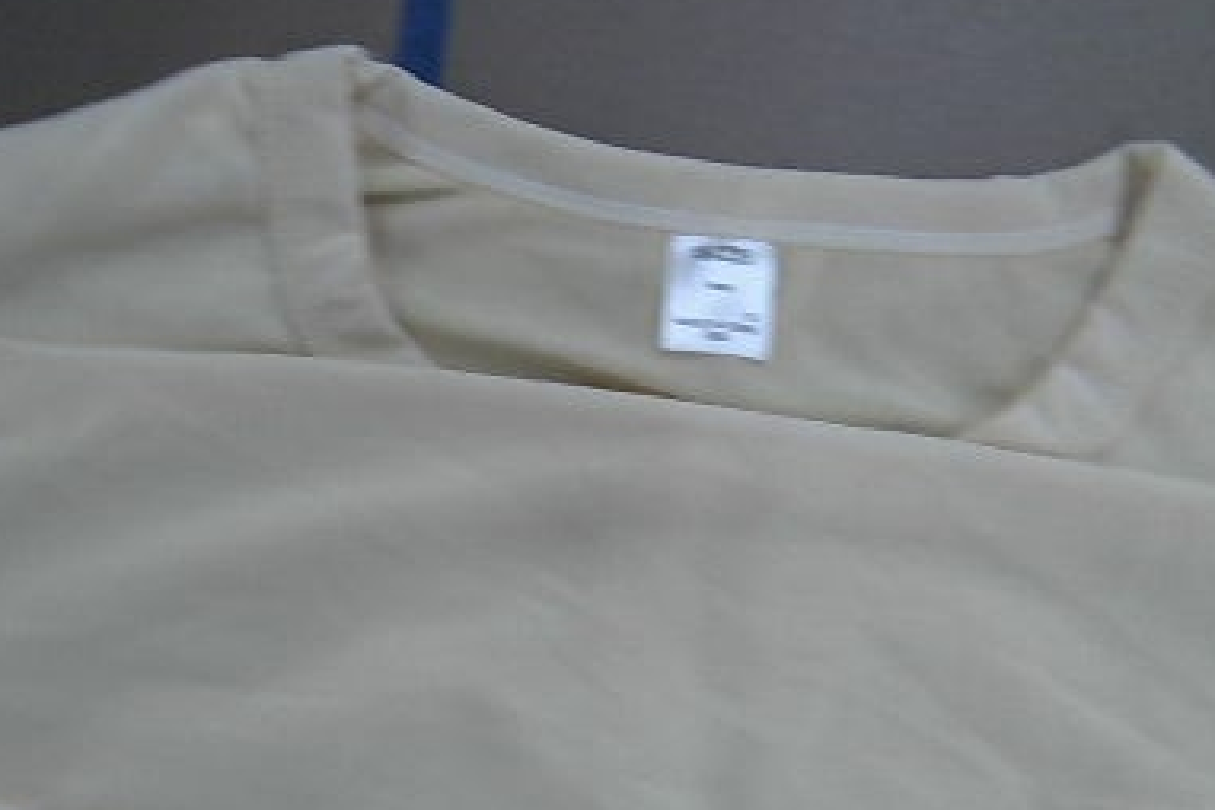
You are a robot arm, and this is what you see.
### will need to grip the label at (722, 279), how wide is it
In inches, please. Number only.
0.8

